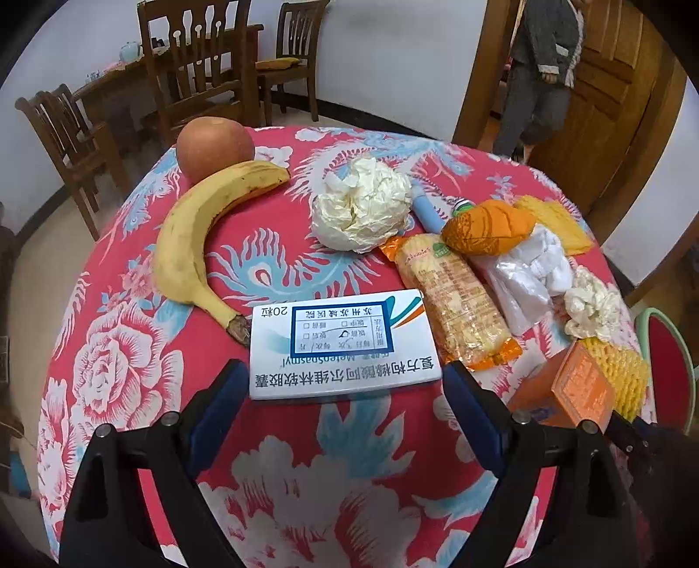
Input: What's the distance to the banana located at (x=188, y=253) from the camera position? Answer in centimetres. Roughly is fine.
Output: The estimated depth of the banana located at (x=188, y=253) from the camera is 14 centimetres.
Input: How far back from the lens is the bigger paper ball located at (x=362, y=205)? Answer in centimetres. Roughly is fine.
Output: The camera sees the bigger paper ball located at (x=362, y=205) at a depth of 15 centimetres.
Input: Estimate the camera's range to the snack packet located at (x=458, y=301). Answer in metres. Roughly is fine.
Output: The depth of the snack packet located at (x=458, y=301) is 0.14 metres.
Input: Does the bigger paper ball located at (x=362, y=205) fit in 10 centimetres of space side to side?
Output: yes
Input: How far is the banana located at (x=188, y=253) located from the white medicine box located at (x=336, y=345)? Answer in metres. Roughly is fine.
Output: The 3D distance between the banana located at (x=188, y=253) and the white medicine box located at (x=336, y=345) comes to 0.10 metres.
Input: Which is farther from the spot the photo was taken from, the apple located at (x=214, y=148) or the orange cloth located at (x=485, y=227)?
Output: In this photo, of the apple located at (x=214, y=148) and the orange cloth located at (x=485, y=227), the more distant one is the apple.
